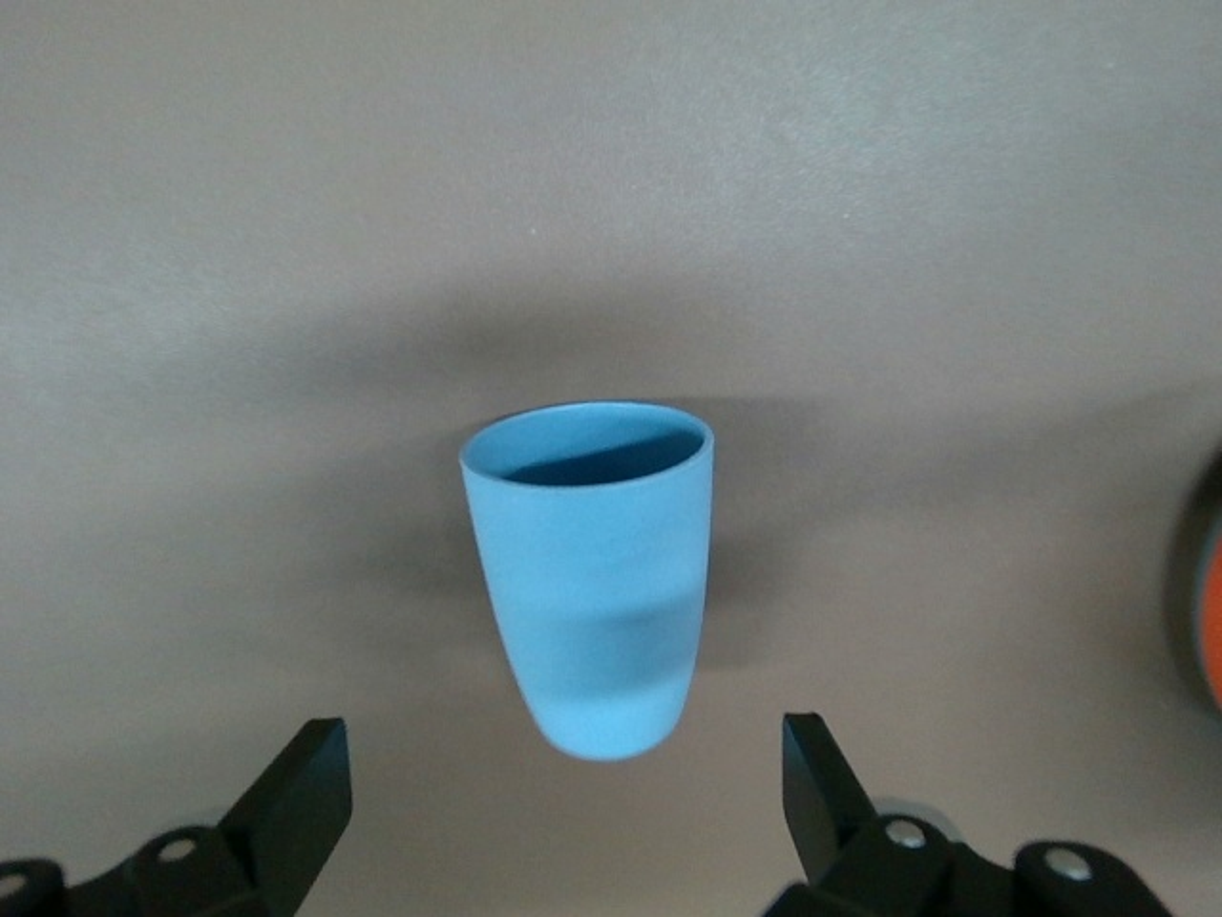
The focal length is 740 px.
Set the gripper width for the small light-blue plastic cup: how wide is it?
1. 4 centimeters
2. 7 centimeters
2.
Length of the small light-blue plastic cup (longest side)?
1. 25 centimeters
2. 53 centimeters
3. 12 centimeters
3.
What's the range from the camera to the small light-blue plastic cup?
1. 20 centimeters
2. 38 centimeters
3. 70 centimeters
1.
